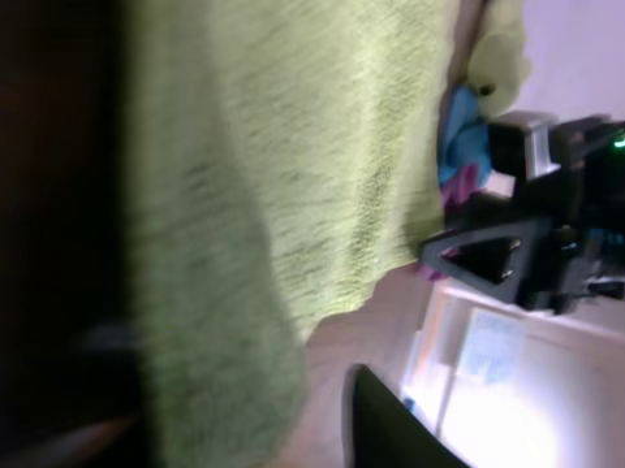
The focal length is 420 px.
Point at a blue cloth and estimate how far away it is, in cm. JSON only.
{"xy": [465, 144], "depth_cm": 50.8}
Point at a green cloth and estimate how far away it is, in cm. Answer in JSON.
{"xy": [285, 89], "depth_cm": 9.6}
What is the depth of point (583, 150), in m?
0.274
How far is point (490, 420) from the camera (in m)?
3.231
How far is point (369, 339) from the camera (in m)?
0.332
